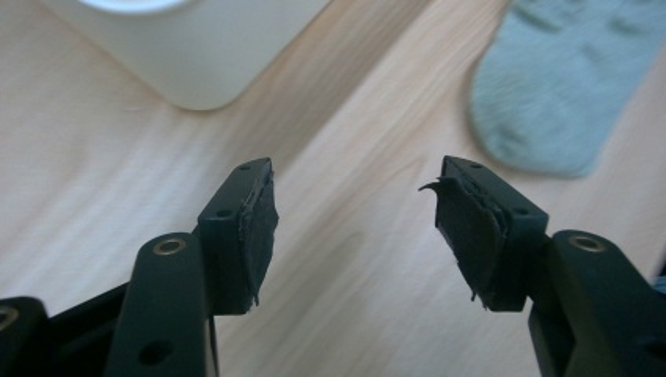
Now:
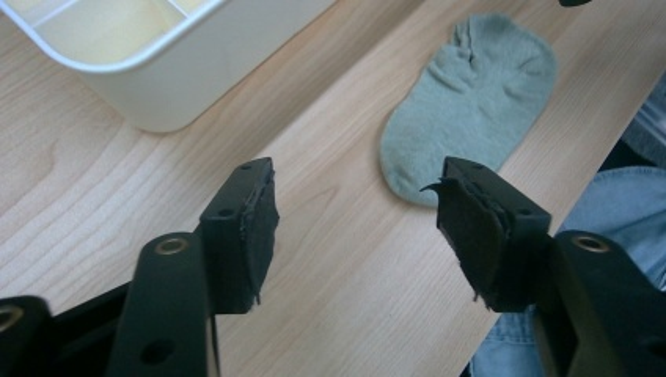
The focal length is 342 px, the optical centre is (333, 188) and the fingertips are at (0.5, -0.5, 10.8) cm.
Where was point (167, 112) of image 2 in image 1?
[210, 86]
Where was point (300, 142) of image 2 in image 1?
[371, 108]
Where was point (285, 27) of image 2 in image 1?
out of view
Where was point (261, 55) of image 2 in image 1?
[315, 7]
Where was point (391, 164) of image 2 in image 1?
[490, 124]
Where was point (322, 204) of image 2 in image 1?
[408, 180]
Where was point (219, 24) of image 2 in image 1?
out of view
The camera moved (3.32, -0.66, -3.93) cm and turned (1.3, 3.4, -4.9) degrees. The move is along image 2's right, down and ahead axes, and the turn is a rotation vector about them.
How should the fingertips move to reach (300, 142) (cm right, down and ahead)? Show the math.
Same point in image 1: (371, 108)
Lens distortion: small
Without the rotation = (371, 108) rotated by (-1.3, -3.4, 4.9) degrees = (357, 119)
Disparity in x = 357 − 300 = 57 px
Pixels from centre = 357 − 333 = 24 px
Depth = (focal length × move right − pixels from centre × move ahead) / disparity = (342 × 3.32 − 24 × (-3.93)) / 57 = (1135.44 − (-94.32)) / 57 = 1229.76 / 57 = 21.6 cm
Right of the camera = (x − centre x) × depth / focal length = (300 − 333) × 21.6 / 342 = -2.1 cm
Down from the camera = (y − centre y) × depth / focal length = (142 − 188) × 21.6 / 342 = -2.9 cm
Offset = (right, down, depth) − fingertips = (-2.1, -2.9, 21.6) − (0.5, -0.5, 10.8) = (-2.6, -2.4, 10.8) cm
Between the fingers? no
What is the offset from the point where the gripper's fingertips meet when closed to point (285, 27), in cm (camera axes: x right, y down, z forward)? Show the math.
Same point in image 1: out of view, so can't triangulate
Estimated depth ≈ 20.7 cm
Right of the camera = (x − centre x) × depth / focal length = (285 − 333) × 20.7 / 342 = -2.9 cm
Down from the camera = (y − centre y) × depth / focal length = (27 − 188) × 20.7 / 342 = -9.7 cm
Offset = (right, down, depth) − fingertips = (-2.9, -9.7, 20.7) − (0.5, -0.5, 10.8) = (-3.4, -9.2, 9.9) cm
Between the fingers? no
